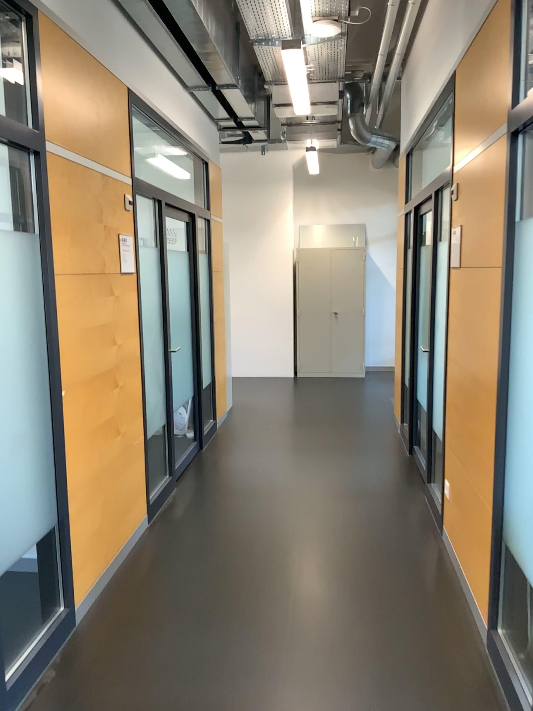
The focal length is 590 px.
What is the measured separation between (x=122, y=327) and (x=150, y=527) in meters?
1.27

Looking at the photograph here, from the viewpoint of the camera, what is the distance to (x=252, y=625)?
8.65 ft

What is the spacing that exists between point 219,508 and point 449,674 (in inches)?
76.2

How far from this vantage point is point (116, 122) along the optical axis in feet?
10.5

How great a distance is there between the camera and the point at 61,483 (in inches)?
99.6

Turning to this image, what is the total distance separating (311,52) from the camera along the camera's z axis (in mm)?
4438

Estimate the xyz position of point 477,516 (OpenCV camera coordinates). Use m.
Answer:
(1.00, 0.79, 2.78)

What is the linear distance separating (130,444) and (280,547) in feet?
3.39

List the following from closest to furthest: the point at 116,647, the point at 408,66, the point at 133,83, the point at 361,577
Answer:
the point at 116,647 → the point at 361,577 → the point at 133,83 → the point at 408,66

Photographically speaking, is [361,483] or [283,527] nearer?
[283,527]

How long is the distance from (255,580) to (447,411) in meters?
1.37

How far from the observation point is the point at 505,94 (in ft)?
7.07

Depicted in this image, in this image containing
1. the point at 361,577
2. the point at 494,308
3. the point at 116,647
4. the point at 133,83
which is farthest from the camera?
the point at 133,83

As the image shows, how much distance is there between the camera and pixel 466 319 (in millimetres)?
2803

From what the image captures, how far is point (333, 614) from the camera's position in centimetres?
270

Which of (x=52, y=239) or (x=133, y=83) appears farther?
(x=133, y=83)

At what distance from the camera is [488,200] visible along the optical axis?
238cm

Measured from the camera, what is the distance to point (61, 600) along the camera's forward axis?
2.58m

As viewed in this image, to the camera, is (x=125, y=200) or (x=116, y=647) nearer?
(x=116, y=647)

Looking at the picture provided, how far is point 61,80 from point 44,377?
4.18 feet

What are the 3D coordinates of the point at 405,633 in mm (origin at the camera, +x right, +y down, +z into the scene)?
(605, 1233, 2551)

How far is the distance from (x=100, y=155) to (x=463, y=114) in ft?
5.91

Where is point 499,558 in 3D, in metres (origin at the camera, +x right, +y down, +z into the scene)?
(0.95, 0.85, 2.40)
